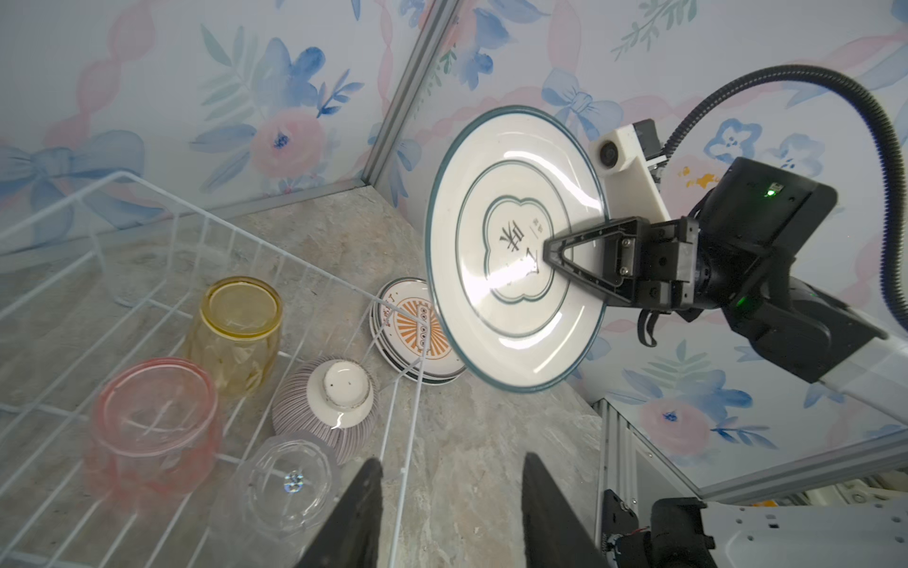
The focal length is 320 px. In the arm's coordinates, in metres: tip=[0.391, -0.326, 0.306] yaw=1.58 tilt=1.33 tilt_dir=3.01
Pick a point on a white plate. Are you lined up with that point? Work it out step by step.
White plate: at (515, 192)
Spot straight below the gripper: below the image
Offset right in the image ≈ 0.045 m
Offset up in the image ≈ 0.176 m
Image right, in the arm's axes = (cos(yaw), sin(yaw)) = (cos(1.58), sin(1.58)) = (-0.009, 1.000)
Image up, in the arm's axes = (-sin(yaw), cos(yaw)) = (-1.000, -0.009)
Move = offset right × image right + offset up × image up = 0.045 × (-0.009, 1.000) + 0.176 × (-1.000, -0.009) = (-0.176, 0.043) m
Target = tip + move = (0.391, -0.326) + (-0.176, 0.043) = (0.215, -0.283) m
Distance to move = √((-0.176)² + 0.043²) = 0.181 m
Lined up (within 0.02 m)? 0.181 ≥ 0.02, so no
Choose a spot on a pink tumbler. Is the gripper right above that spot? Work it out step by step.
Pink tumbler: at (156, 424)
Spot straight below the gripper: below the image
Offset right in the image ≈ -0.110 m
Offset up in the image ≈ 0.064 m
Image right, in the arm's axes = (cos(yaw), sin(yaw)) = (cos(1.58), sin(1.58)) = (-0.009, 1.000)
Image up, in the arm's axes = (-sin(yaw), cos(yaw)) = (-1.000, -0.009)
Move = offset right × image right + offset up × image up = -0.110 × (-0.009, 1.000) + 0.064 × (-1.000, -0.009) = (-0.063, -0.111) m
Target = tip + move = (0.391, -0.326) + (-0.063, -0.111) = (0.328, -0.437) m
Distance to move = √((-0.063)² + (-0.111)²) = 0.128 m
Lined up (within 0.02 m)? 0.128 ≥ 0.02, so no
